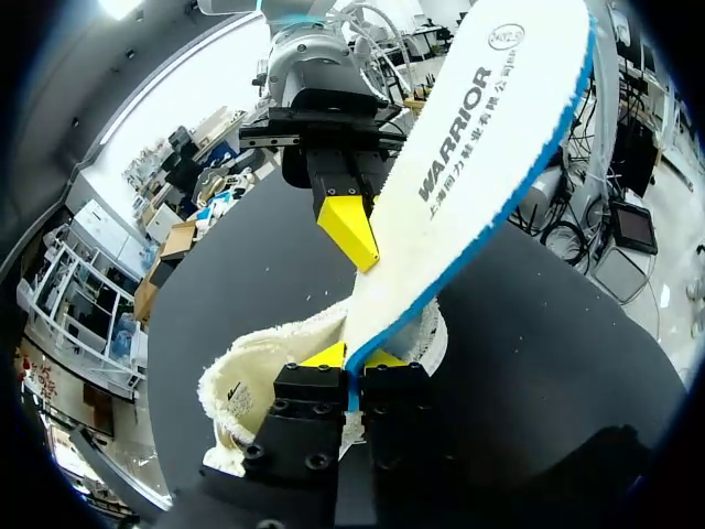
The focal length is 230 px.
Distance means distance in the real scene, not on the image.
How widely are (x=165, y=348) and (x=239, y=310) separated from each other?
26.1 cm

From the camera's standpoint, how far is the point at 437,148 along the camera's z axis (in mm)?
64

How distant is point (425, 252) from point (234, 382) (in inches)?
4.80

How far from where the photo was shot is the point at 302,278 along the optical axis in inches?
10.74

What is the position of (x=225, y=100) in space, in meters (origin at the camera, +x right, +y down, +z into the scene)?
(-2.366, -2.876, 3.035)

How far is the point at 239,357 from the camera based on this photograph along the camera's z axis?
11.2cm

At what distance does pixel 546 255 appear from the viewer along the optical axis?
0.536 feet

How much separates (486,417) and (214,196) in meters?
1.46

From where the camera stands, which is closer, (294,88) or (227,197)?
(294,88)

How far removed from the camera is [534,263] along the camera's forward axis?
166mm

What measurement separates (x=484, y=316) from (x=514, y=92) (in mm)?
172

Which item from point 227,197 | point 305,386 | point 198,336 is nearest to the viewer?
point 305,386

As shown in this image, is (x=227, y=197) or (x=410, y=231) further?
(x=227, y=197)

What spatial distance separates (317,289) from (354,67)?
231 mm

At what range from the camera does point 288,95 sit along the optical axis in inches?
5.86

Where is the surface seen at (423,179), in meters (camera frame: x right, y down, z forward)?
(0.023, -0.027, 0.073)

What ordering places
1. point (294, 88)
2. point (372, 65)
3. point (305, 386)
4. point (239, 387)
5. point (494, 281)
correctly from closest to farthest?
point (305, 386)
point (239, 387)
point (294, 88)
point (494, 281)
point (372, 65)

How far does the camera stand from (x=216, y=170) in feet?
3.79

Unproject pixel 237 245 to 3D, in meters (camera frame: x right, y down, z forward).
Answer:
(-0.219, -0.024, 0.396)

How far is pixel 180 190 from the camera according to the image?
246.1cm

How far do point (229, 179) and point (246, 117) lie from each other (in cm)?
324.2

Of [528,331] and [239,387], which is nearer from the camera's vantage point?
[239,387]

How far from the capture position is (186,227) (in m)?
1.20
